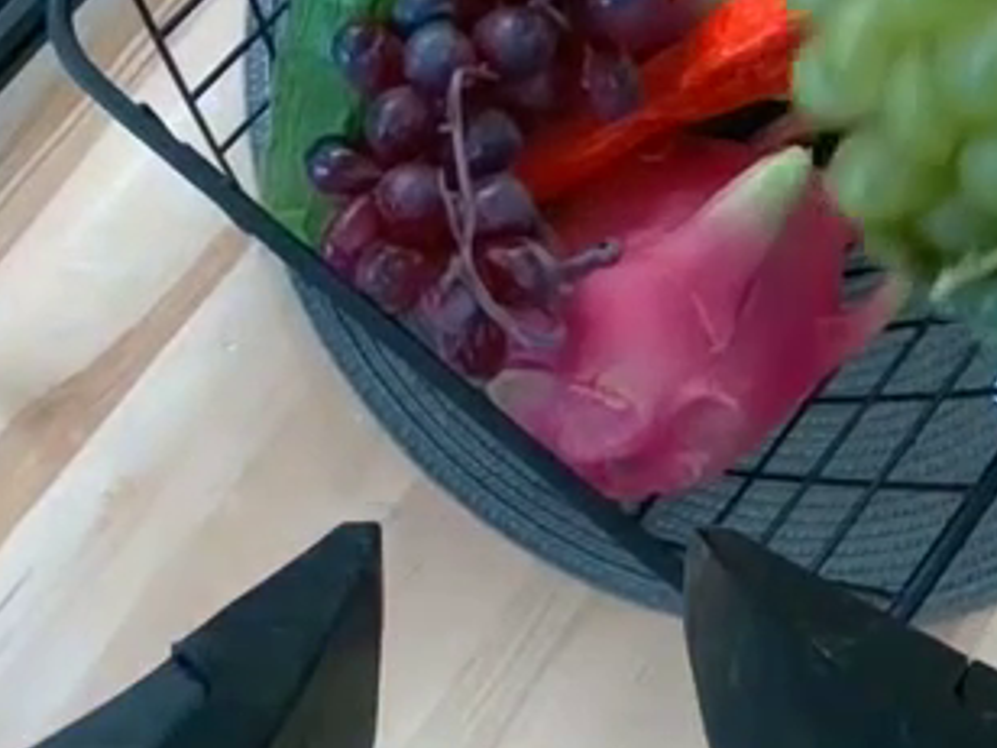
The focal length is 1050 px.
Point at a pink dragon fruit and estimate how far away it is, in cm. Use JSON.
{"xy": [713, 331], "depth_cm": 25.6}
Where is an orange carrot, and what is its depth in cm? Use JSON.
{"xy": [720, 72], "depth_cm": 25.9}
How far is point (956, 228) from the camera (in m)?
0.182
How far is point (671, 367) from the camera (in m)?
0.256
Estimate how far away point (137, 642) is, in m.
0.320
